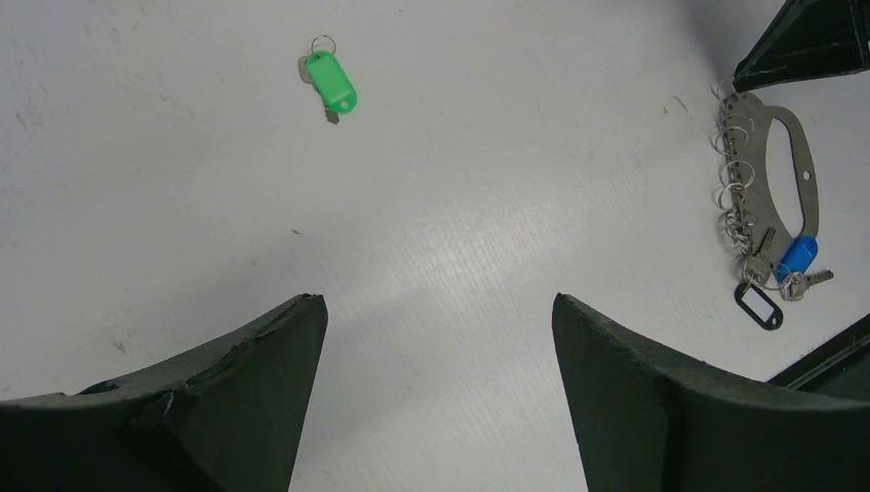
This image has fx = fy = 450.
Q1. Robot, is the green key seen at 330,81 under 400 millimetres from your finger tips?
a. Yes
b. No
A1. a. Yes

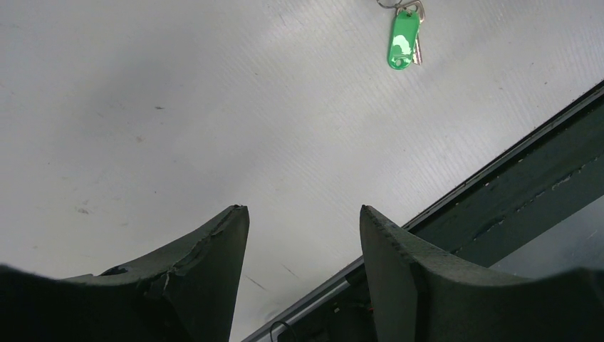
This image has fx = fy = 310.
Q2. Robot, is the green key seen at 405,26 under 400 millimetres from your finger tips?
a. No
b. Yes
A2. b. Yes

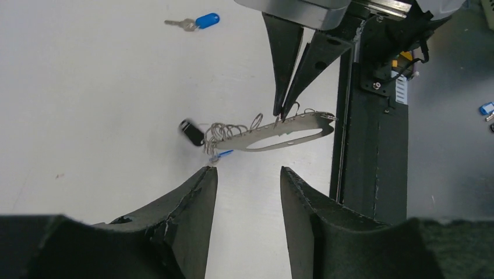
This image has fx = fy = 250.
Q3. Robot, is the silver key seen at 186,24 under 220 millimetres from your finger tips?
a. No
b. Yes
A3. a. No

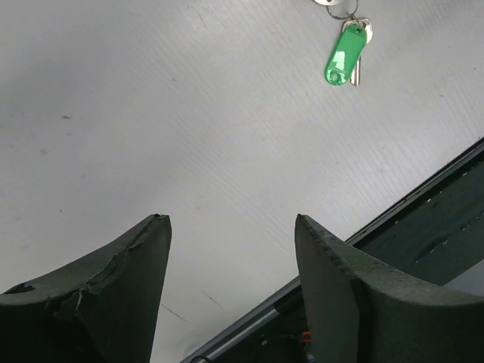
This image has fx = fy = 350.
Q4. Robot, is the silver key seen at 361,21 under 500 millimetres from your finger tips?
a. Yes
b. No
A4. a. Yes

